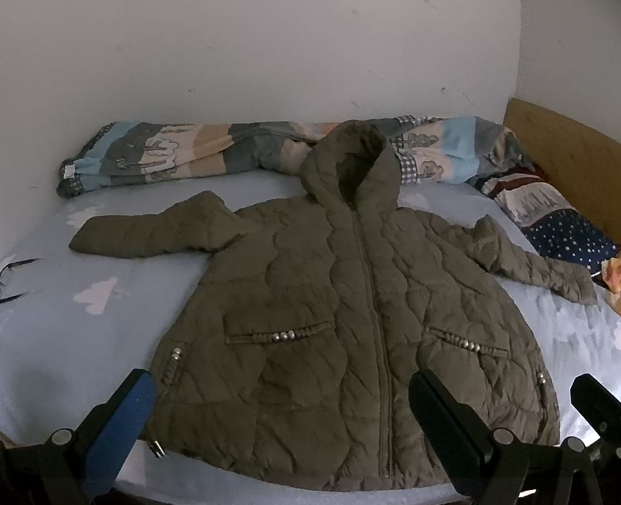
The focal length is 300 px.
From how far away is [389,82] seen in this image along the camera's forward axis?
1.174 meters

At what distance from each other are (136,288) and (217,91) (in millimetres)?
1060

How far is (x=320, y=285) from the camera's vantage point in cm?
42.8

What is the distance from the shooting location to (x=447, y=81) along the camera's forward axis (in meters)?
1.153

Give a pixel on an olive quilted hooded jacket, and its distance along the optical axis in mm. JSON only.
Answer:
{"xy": [334, 320], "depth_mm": 373}

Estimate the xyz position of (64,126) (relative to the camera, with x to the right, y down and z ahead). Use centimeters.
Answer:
(-84.8, -48.7, 73.6)

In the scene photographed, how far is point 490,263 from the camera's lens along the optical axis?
496mm

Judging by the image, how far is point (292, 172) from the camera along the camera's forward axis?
0.901m

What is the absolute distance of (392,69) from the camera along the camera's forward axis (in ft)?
3.727

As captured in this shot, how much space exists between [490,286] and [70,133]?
4.320 feet

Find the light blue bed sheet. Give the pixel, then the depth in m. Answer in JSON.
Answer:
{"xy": [56, 330], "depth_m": 0.350}

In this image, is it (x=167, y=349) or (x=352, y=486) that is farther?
(x=167, y=349)

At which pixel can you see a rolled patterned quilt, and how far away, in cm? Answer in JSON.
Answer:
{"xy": [197, 154], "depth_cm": 85.3}

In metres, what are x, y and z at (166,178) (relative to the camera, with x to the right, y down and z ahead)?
(-0.444, -0.244, 0.853)

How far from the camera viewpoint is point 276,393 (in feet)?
0.940

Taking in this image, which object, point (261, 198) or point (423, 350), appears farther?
point (261, 198)

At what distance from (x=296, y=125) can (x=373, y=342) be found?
2.930 ft

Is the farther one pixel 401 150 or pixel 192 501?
pixel 401 150

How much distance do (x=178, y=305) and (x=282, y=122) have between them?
877 millimetres

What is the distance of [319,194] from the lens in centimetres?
67.8
